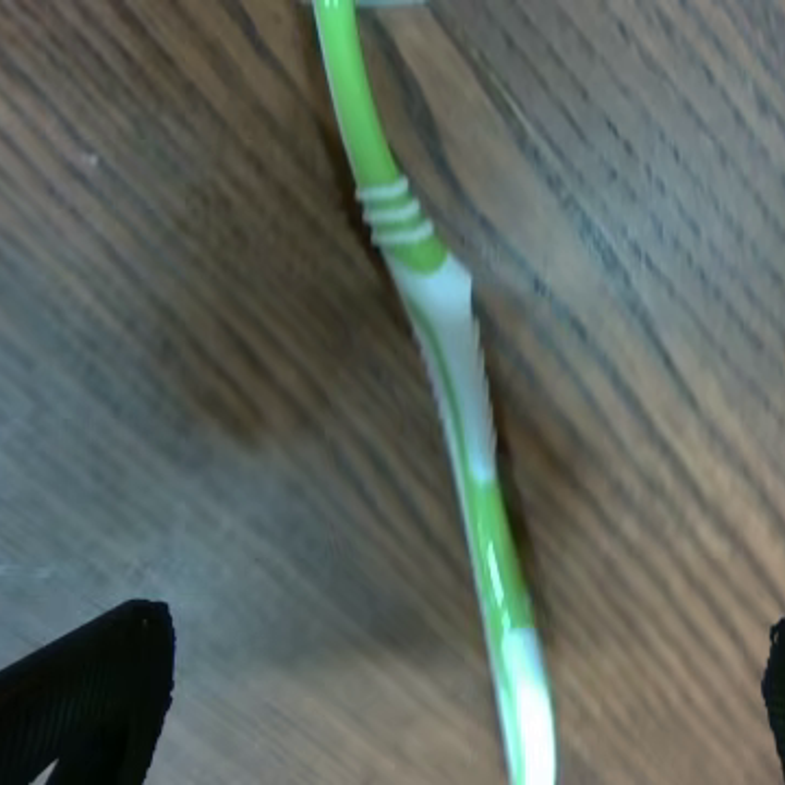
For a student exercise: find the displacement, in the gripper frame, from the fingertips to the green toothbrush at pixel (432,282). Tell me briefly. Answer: About 0.5 centimeters left, 3.8 centimeters up and 4.1 centimeters forward.
